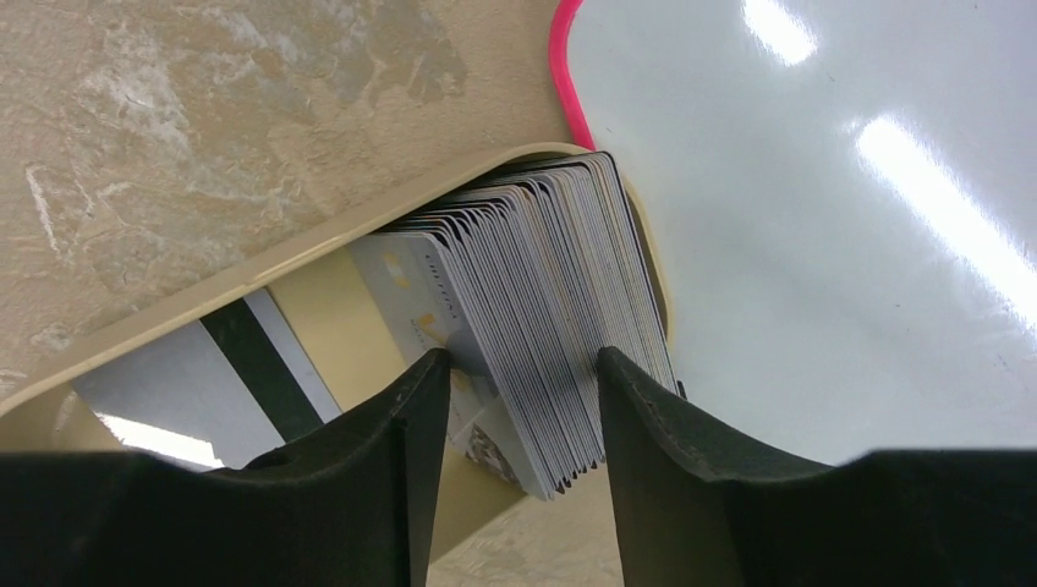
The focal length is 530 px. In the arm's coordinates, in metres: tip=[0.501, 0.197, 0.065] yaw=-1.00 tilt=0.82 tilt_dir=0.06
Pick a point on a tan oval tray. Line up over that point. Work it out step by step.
Tan oval tray: pixel (245, 275)
Going straight down, the gripper lands at: (522, 356)
Offset right in the image ≈ -0.067 m
Offset up in the image ≈ 0.024 m
Image right, in the arm's axes = (cos(yaw), sin(yaw)) = (cos(-1.00), sin(-1.00)) = (0.540, -0.841)
Image up, in the arm's axes = (-sin(yaw), cos(yaw)) = (0.841, 0.540)
Move = offset right × image right + offset up × image up = -0.067 × (0.540, -0.841) + 0.024 × (0.841, 0.540) = (-0.016, 0.069) m
New position = tip + move = (0.501, 0.197) + (-0.016, 0.069) = (0.485, 0.266) m
Length of the move = √((-0.016)² + 0.069²) = 0.071 m
Lined up already (within 0.02 m)? 0.071 ≥ 0.02, so no
